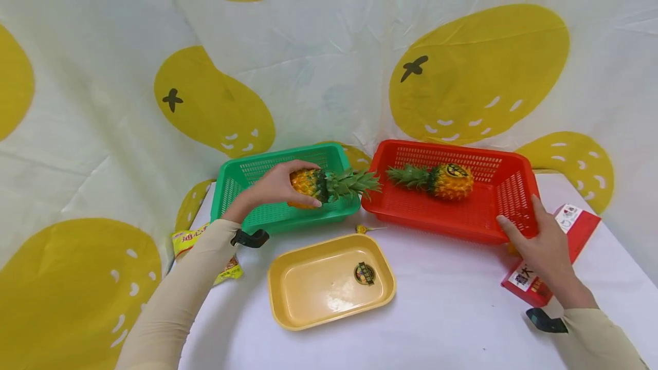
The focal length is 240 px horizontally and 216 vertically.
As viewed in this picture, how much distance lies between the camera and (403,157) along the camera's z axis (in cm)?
67.8

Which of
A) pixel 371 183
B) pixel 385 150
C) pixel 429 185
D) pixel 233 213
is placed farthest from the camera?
pixel 385 150

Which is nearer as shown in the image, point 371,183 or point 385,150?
point 371,183

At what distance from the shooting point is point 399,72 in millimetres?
501

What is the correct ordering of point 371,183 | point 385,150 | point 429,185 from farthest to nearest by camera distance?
point 385,150
point 429,185
point 371,183

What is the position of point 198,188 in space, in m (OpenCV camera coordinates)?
(-0.385, 0.014, 0.741)

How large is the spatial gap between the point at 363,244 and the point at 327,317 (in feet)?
0.607

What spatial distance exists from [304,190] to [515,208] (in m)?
0.462

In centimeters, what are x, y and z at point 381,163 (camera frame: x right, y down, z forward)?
(16.8, -6.7, 69.3)

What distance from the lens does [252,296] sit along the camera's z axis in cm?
54.0

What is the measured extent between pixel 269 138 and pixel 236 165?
136 mm

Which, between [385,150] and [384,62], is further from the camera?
[385,150]

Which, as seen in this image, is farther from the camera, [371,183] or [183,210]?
[183,210]

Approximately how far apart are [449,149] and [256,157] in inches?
20.78

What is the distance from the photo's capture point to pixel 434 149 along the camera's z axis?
648 millimetres

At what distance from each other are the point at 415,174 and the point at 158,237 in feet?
2.164

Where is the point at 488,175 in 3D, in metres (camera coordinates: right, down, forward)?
(0.428, -0.026, 0.627)

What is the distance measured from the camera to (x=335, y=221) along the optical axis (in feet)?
2.044

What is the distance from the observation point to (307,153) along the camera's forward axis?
0.689m

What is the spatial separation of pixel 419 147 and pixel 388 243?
0.302 metres

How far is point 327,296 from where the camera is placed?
0.507m

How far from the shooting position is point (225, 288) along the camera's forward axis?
0.561 metres

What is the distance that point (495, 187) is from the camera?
0.615 meters
